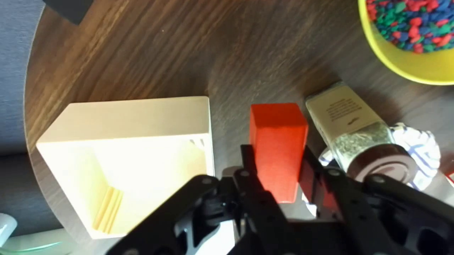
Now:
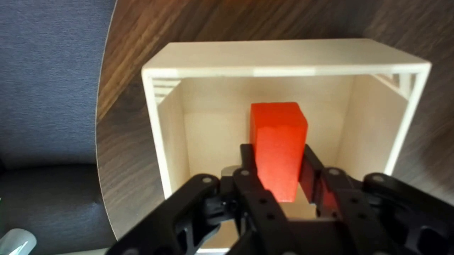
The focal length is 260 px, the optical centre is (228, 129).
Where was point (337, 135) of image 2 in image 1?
hidden
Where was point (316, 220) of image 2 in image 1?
on the gripper
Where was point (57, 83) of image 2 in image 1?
[15, 77]
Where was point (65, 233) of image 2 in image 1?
[44, 214]
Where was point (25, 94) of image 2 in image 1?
out of view
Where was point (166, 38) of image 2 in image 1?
[67, 100]
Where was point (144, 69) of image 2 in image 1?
[37, 144]
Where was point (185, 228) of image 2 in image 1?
on the gripper
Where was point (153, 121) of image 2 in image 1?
[51, 169]
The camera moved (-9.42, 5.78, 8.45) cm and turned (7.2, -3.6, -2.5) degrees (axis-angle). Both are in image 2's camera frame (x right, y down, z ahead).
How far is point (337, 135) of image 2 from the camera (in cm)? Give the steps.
Match in image 1: hidden, so can't triangulate
Estimated depth ≈ 20.3 cm
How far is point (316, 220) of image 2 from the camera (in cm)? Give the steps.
Match in image 1: it moves with the camera, so can't triangulate
Estimated depth ≈ 9.7 cm
